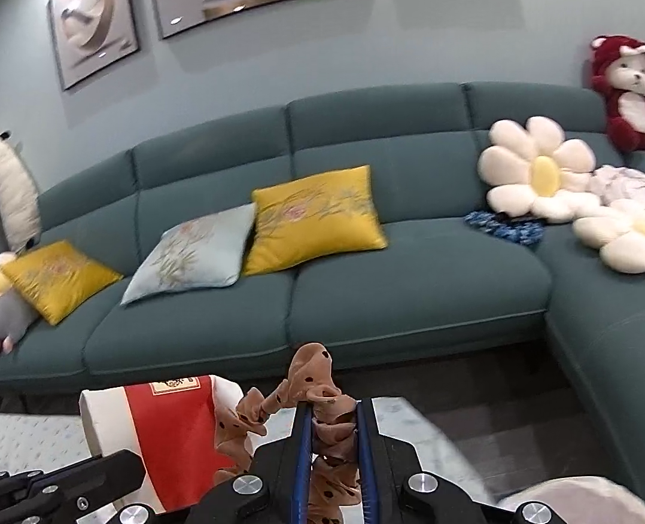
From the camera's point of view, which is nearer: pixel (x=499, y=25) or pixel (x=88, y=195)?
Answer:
pixel (x=499, y=25)
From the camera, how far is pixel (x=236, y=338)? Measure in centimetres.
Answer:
93 centimeters
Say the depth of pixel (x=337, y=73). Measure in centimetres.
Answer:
142 centimeters
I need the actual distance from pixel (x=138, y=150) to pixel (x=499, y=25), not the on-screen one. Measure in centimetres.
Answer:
169 centimeters
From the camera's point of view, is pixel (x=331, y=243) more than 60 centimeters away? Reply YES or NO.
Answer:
YES
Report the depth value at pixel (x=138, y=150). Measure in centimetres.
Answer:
148 centimeters
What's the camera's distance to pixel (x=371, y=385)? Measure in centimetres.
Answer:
114 centimeters
